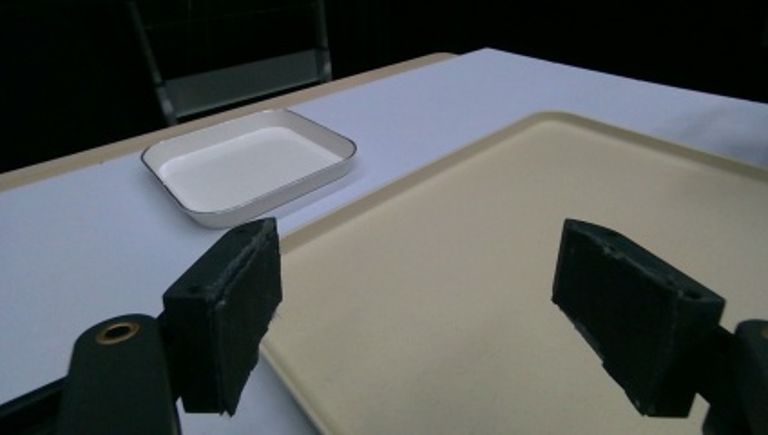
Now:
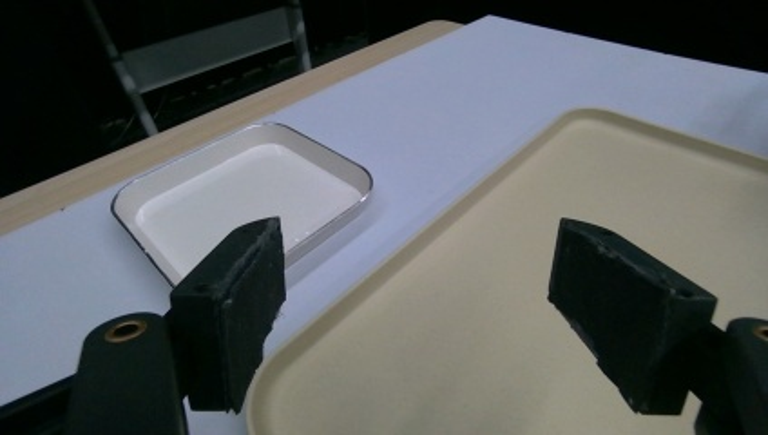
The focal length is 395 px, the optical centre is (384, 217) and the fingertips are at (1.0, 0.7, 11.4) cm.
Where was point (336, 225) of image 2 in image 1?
[318, 178]
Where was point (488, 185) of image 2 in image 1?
[454, 158]
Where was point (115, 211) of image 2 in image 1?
[144, 159]
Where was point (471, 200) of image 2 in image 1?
[438, 167]
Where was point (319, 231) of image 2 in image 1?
[302, 179]
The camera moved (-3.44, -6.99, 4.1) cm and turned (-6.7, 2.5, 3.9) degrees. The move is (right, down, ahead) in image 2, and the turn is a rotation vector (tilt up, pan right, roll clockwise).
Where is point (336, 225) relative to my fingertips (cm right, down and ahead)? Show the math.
Match in image 1: (318, 178)
Lens distortion: small
Corrected for the turn = (318, 178) rotated by (6.7, -2.5, -3.9) degrees = (295, 135)
Shift in y = 135 - 225 = -90 px
Pixels from centre = 135 - 217 = -82 px
Depth = (focal length * move down - pixels from centre * move ahead) / shift = (395 * (-6.99) - (-82) * 4.1) / (-90) = (-2761.05 - (-336.2)) / (-90) = -2424.85 / (-90) = 26.9 cm
Right of the camera = (x - centre x) * depth / focal length = (336 - 384) * 26.9 / 395 = -3.3 cm
Down from the camera = (y - centre y) * depth / focal length = (225 - 217) * 26.9 / 395 = 0.5 cm
Offset = (right, down, depth) - fingertips = (-3.3, 0.5, 26.9) - (1.0, 0.7, 11.4) = (-4.3, -0.2, 15.5) cm
Would the fingertips close on that exact spot? no
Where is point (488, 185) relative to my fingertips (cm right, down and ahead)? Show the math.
Match in image 1: (454, 158)
Lens distortion: small
Corrected for the turn = (454, 158) rotated by (6.7, -2.5, -3.9) degrees = (432, 106)
Shift in y = 106 - 185 = -79 px
Pixels from centre = 106 - 217 = -111 px
Depth = (focal length * move down - pixels from centre * move ahead) / shift = (395 * (-6.99) - (-111) * 4.1) / (-79) = (-2761.05 - (-455.1)) / (-79) = -2305.95 / (-79) = 29.2 cm
Right of the camera = (x - centre x) * depth / focal length = (488 - 384) * 29.2 / 395 = 7.7 cm
Down from the camera = (y - centre y) * depth / focal length = (185 - 217) * 29.2 / 395 = -2.4 cm
Offset = (right, down, depth) - fingertips = (7.7, -2.4, 29.2) - (1.0, 0.7, 11.4) = (6.7, -3.1, 17.8) cm
Would the fingertips close on that exact spot? no
